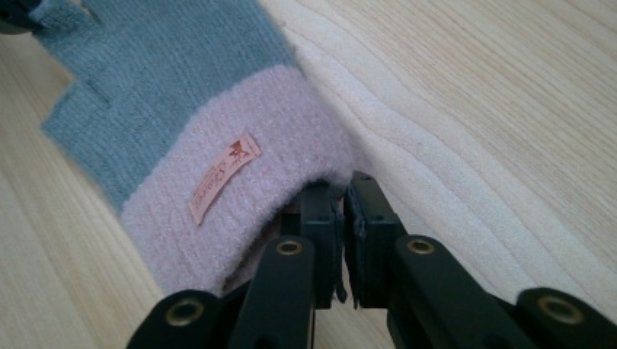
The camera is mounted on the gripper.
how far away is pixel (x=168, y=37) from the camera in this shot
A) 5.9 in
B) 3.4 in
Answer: A
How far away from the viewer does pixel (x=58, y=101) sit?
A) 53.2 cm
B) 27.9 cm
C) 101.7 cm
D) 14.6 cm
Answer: D
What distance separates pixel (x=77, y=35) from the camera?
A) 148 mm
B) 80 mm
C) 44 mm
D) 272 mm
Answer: A
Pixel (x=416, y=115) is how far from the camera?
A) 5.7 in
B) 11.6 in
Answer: A
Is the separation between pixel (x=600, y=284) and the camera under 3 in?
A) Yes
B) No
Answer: B
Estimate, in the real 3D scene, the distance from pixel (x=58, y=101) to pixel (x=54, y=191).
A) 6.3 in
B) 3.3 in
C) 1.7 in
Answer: C
